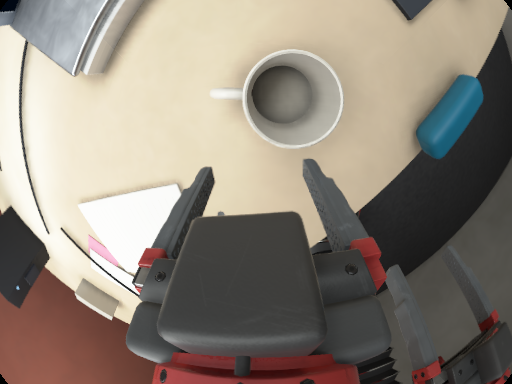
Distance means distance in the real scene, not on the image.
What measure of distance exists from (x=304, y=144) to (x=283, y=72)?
0.374 ft

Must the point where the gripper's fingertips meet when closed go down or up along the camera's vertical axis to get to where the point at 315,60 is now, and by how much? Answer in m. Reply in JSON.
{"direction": "up", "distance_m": 0.093}

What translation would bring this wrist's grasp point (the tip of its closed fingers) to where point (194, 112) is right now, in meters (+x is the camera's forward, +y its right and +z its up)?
(0.070, -0.087, 0.091)

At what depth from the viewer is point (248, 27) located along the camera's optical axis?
0.176 m

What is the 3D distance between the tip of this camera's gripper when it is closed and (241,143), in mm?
110

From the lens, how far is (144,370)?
106.6cm

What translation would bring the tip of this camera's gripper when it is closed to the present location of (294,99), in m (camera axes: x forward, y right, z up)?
(0.055, 0.049, 0.101)

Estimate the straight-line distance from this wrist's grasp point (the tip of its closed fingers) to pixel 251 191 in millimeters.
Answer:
140

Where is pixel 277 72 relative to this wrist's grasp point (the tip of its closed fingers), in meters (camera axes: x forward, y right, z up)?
(0.037, 0.026, 0.131)

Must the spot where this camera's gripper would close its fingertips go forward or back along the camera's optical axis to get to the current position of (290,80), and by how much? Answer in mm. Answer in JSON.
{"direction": "forward", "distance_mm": 42}

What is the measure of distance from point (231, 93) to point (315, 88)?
0.112 meters

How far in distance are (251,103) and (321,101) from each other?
8.0cm

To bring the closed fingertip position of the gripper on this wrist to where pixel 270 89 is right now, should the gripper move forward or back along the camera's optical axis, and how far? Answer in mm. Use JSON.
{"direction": "forward", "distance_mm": 49}

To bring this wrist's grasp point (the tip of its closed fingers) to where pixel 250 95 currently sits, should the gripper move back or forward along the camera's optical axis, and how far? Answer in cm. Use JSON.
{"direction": "forward", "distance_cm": 2.3}

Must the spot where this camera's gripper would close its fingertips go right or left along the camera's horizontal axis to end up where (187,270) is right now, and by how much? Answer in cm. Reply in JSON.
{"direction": "left", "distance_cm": 1.6}

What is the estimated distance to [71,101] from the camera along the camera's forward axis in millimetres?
203

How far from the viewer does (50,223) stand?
1.270 ft

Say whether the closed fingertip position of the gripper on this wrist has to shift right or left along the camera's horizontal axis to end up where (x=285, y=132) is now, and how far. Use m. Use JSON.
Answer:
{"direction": "right", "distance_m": 0.032}

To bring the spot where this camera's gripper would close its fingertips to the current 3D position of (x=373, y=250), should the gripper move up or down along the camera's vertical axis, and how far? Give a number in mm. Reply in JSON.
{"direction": "down", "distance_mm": 44}

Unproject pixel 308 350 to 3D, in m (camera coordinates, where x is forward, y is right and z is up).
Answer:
(0.025, 0.010, -0.029)
